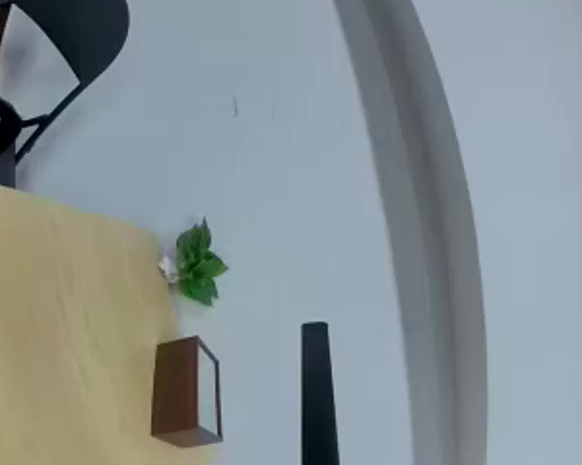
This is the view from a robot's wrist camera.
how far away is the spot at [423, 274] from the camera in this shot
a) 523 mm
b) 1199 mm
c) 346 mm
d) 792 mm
d)
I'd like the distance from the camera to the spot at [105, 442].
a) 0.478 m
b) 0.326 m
b)
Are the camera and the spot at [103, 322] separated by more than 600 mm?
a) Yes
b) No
b)
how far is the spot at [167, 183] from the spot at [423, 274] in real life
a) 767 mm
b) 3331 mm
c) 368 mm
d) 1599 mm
a)
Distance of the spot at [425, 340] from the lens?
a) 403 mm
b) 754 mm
b)
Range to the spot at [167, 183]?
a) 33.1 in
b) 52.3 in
a)
